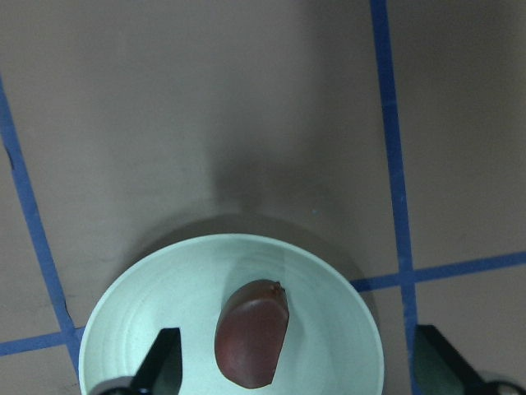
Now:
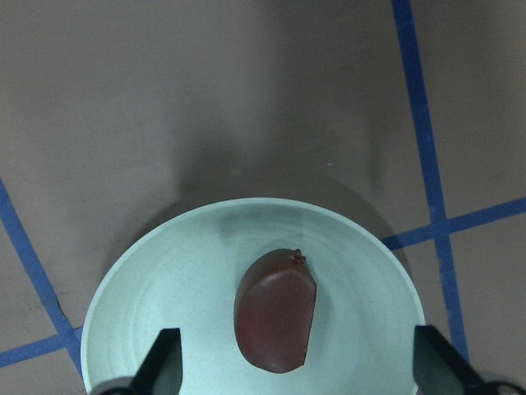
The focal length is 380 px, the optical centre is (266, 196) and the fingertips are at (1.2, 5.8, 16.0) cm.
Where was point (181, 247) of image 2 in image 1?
[178, 268]
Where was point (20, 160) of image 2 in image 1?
[52, 178]
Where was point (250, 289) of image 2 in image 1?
[232, 311]
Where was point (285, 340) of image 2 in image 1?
[257, 359]
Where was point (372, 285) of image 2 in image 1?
[341, 321]
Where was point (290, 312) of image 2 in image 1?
[264, 335]
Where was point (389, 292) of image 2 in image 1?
[354, 328]
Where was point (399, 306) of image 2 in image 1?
[362, 342]
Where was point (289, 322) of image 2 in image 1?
[262, 344]
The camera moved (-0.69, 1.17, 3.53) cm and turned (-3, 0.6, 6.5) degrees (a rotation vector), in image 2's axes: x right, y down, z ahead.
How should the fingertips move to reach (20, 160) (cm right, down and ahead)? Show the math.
Same point in image 1: (52, 178)
Lens distortion: small, but the parallax is too slight for a reliable depth
Estimated depth ≈ 20.9 cm
Right of the camera = (x - centre x) * depth / focal length = (20 - 266) * 20.9 / 380 = -13.5 cm
Down from the camera = (y - centre y) * depth / focal length = (160 - 196) * 20.9 / 380 = -2.0 cm
From the fingertips = (right, down, depth) - fingertips = (-13.5, -2.0, 20.9) - (1.2, 5.8, 16.0) = (-14.7, -7.8, 4.9) cm
Is that point where the fingertips would close? no
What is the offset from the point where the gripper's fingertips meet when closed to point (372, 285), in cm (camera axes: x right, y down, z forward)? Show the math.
Same point in image 1: (341, 321)
Lens distortion: small
Corrected for the turn = (341, 321) rotated by (3, -0.6, -6.5) degrees = (348, 290)
Shift in x = 348 - 372 = -24 px
Pixels from centre = 348 - 266 = 82 px
Depth = (focal length * move right - pixels from centre * move ahead) / shift = (380 * (-0.69) - 82 * 3.53) / (-24) = (-262.2 - 289.46) / (-24) = -551.66 / (-24) = 23.0 cm
Right of the camera = (x - centre x) * depth / focal length = (372 - 266) * 23.0 / 380 = 6.4 cm
Down from the camera = (y - centre y) * depth / focal length = (285 - 196) * 23.0 / 380 = 5.4 cm
From the fingertips = (right, down, depth) - fingertips = (6.4, 5.4, 23.0) - (1.2, 5.8, 16.0) = (5.2, -0.4, 7.0) cm
Is that point where the fingertips would close? no
